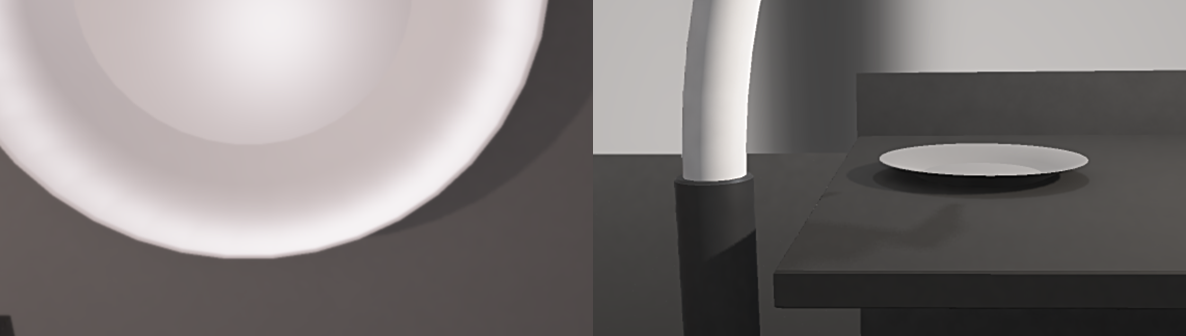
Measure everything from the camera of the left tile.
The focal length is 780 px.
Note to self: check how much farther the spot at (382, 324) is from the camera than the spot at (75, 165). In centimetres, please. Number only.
7.6
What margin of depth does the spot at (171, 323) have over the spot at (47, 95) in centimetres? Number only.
8.7
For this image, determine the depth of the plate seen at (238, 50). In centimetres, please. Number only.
36.4
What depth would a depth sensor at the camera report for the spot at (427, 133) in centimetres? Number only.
37.4
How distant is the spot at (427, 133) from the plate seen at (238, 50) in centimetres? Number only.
9.9
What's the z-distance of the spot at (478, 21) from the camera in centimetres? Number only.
34.7
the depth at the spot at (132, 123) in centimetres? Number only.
38.0
